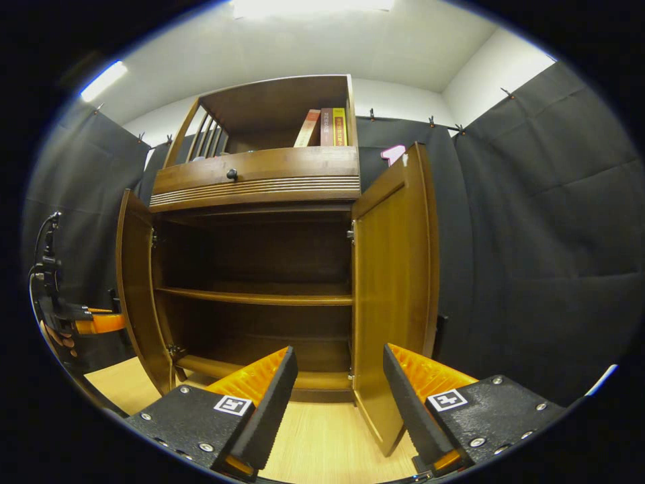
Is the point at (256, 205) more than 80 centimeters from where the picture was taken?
no
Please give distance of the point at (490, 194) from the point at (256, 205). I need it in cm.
103 centimeters
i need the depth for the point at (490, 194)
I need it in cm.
79 centimeters
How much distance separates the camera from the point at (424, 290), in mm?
165 millimeters
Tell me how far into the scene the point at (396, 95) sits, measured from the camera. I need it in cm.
150 centimeters
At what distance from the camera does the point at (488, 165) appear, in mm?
777 millimeters
